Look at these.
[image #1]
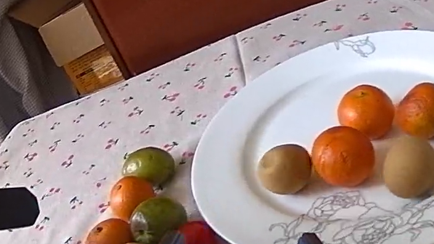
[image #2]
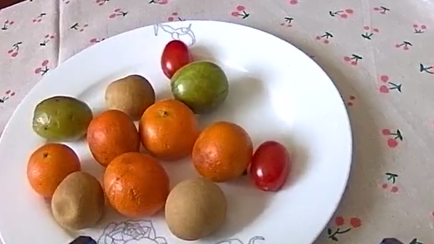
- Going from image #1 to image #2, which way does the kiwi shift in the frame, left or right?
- Left
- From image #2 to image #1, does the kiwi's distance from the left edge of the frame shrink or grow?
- Grow
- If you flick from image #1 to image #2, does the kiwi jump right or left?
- Left
